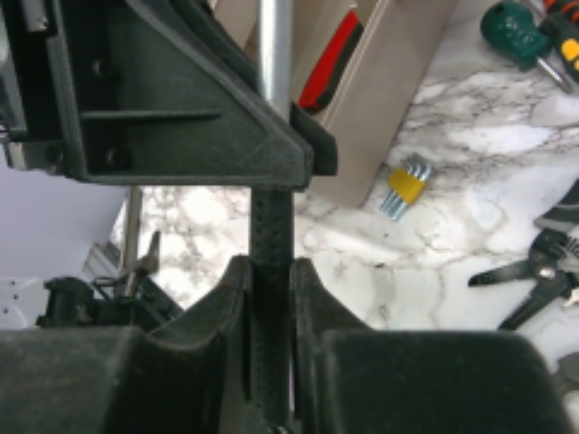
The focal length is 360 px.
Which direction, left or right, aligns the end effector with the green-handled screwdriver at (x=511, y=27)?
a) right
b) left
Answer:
a
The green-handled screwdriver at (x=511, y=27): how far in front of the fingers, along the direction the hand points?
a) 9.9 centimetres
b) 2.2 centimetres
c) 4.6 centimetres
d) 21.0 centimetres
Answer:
d
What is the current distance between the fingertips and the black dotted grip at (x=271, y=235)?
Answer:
2.3 centimetres
